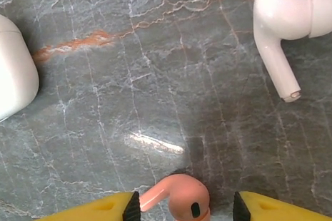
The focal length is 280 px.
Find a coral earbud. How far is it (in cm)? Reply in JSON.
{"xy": [186, 203], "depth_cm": 9.5}
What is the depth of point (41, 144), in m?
0.137
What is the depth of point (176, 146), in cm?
10.7
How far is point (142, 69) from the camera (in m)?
0.106
